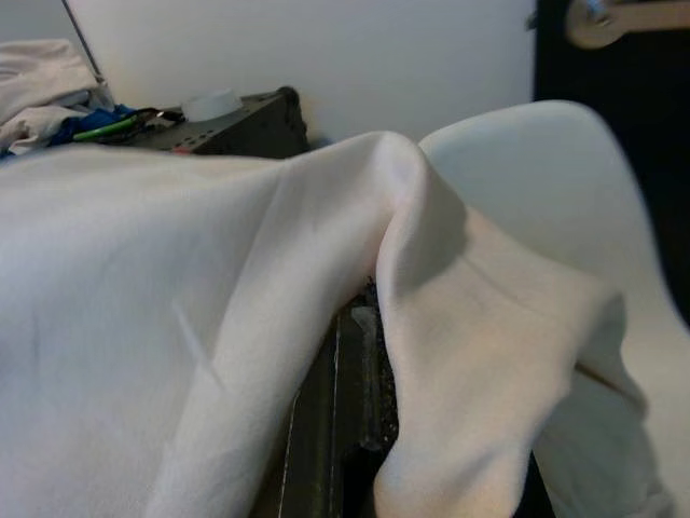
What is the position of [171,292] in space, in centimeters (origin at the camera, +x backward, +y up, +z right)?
(-7.9, -0.8, -3.1)

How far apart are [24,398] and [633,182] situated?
23.94 inches

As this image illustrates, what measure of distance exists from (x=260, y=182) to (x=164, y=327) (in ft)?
0.118

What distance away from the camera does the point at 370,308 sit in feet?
0.270

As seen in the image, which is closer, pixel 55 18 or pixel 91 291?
pixel 91 291

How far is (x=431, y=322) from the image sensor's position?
76 mm

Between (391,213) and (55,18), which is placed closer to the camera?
(391,213)

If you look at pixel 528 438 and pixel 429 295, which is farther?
pixel 429 295

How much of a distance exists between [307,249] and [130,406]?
0.041 meters

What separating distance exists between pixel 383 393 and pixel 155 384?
0.038 meters

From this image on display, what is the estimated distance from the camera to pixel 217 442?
0.063m

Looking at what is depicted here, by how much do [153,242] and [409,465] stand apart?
60mm

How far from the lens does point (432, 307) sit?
7.9 cm

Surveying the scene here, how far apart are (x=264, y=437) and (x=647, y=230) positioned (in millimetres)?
617

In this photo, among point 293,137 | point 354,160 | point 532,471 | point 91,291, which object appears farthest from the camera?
point 293,137

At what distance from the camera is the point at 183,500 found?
0.060 meters

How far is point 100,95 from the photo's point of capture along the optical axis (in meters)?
0.673

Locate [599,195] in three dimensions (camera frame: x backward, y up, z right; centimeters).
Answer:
(-52.5, 6.7, 31.6)

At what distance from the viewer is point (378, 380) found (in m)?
0.068

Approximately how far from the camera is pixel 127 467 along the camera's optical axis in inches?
2.67

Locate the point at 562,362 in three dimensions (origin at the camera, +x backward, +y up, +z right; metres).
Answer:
(-0.072, -0.018, 0.037)

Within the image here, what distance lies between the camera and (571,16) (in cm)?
48.8

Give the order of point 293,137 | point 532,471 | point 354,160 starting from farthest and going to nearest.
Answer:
1. point 293,137
2. point 354,160
3. point 532,471
